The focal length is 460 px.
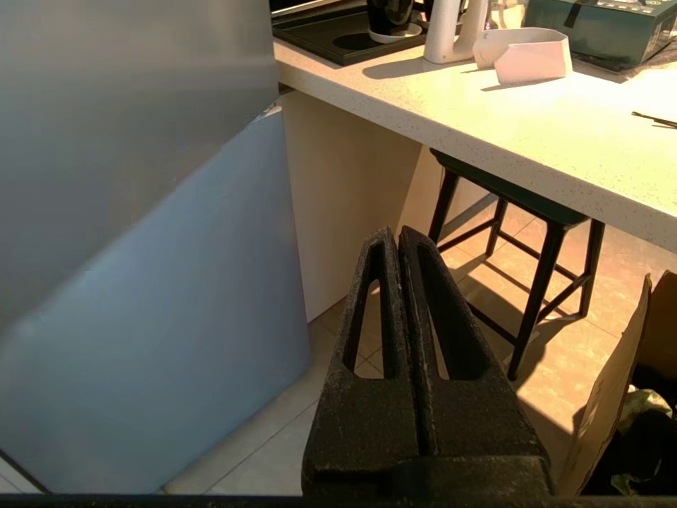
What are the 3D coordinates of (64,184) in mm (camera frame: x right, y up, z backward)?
(-346, 88, -586)

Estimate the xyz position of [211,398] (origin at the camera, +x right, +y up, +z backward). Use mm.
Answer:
(-279, -316, -1006)

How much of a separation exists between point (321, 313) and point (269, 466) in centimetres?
45.1

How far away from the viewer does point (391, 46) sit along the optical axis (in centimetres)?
79.0

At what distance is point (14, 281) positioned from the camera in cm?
59.9

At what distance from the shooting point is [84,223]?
24.59 inches

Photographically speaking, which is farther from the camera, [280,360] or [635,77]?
[280,360]

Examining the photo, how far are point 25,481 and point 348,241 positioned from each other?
2.741 ft

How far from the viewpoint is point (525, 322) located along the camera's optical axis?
1.113 m

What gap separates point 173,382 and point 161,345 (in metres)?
0.110

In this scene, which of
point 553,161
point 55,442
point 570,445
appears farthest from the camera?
point 570,445

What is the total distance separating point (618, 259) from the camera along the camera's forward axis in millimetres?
1564

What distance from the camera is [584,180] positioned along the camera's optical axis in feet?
1.614

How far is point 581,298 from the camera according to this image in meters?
1.341

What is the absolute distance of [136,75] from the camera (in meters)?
0.581

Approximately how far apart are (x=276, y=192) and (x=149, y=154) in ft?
0.818

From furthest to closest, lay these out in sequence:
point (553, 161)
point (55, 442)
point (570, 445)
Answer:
point (570, 445)
point (55, 442)
point (553, 161)

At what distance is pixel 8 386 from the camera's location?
2.177ft

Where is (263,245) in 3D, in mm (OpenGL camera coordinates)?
(-144, 18, -883)

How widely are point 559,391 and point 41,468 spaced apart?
117.4 cm

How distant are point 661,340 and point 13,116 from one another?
52.59 inches

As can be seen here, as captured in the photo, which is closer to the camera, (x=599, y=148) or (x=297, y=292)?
(x=599, y=148)

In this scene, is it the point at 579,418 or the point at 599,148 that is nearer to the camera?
the point at 599,148
